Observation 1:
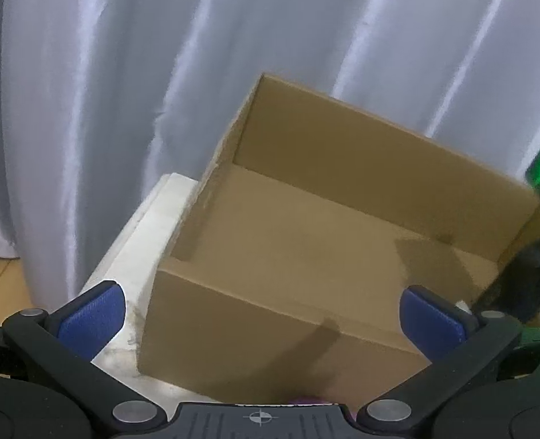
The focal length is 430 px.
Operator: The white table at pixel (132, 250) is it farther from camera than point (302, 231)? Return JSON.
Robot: {"value": false}
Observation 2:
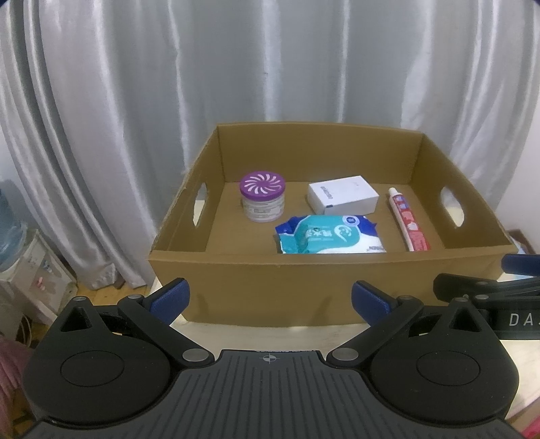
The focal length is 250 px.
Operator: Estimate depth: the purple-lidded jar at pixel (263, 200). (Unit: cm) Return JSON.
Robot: {"value_cm": 32.4}
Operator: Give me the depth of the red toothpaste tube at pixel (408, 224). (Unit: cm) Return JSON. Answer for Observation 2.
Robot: {"value_cm": 31.6}
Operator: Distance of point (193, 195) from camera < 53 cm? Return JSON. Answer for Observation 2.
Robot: {"value": true}
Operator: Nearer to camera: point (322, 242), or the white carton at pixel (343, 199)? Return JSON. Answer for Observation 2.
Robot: {"value": "point (322, 242)"}
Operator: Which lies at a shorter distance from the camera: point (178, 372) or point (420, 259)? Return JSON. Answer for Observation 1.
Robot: {"value": "point (178, 372)"}
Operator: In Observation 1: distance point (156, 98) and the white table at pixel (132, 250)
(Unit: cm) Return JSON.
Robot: {"value_cm": 28.7}
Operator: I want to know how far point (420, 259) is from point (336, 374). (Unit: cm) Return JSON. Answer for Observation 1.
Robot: {"value_cm": 25.7}
